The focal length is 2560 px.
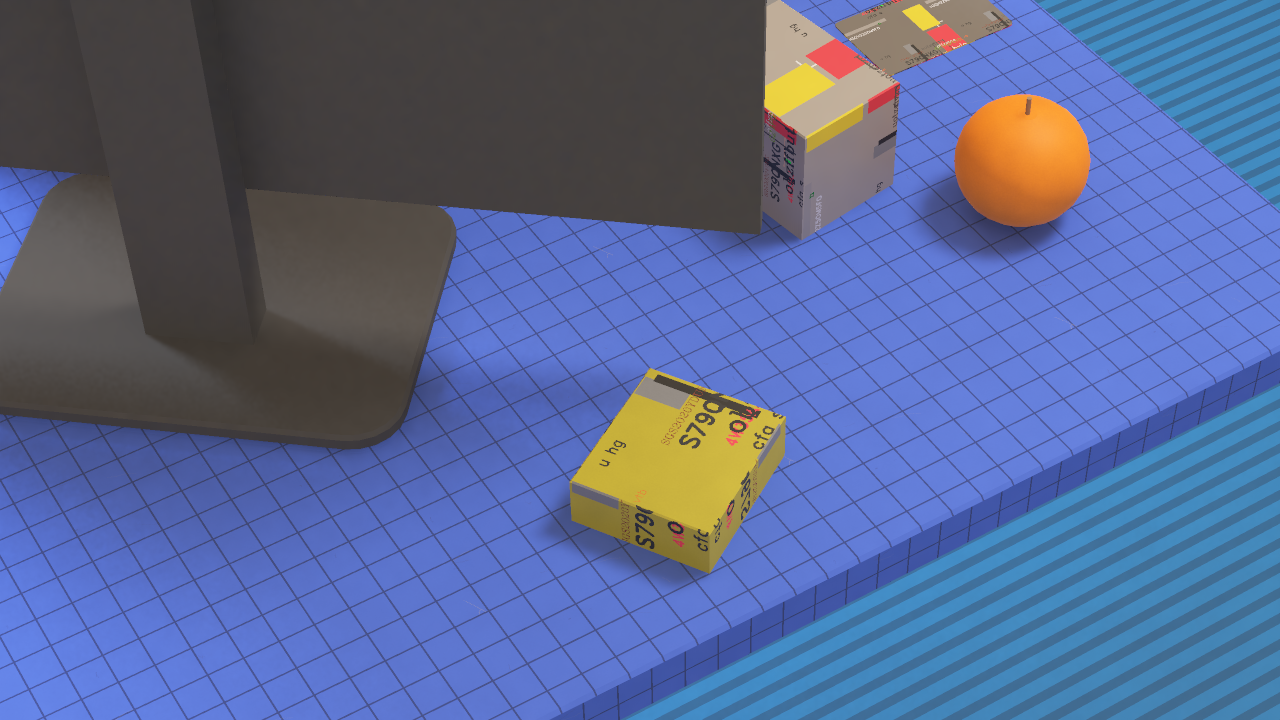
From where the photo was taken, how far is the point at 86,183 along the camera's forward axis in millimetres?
1340

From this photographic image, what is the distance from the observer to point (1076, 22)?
8.699 ft

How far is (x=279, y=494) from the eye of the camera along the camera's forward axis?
1202 mm

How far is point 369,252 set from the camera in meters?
1.30

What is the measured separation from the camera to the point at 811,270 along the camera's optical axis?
4.262ft

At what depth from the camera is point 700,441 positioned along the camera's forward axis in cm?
118.1

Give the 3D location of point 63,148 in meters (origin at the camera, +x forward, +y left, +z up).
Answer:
(1.216, 0.274, 0.101)

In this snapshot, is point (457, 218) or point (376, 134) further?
point (457, 218)

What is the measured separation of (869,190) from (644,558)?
0.875 feet

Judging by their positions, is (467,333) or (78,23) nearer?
(78,23)

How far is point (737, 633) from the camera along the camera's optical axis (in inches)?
45.27

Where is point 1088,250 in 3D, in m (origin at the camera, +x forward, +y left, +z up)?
(1.305, -0.229, 0.056)

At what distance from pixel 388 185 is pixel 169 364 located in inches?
5.80

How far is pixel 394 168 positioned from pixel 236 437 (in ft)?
0.50

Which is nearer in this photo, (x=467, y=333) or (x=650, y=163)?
(x=650, y=163)

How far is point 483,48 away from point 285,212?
23.0 centimetres

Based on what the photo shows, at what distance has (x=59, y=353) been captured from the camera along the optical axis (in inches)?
49.39

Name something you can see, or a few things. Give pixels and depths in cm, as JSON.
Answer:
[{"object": "card", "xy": [919, 30], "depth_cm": 142.9}]
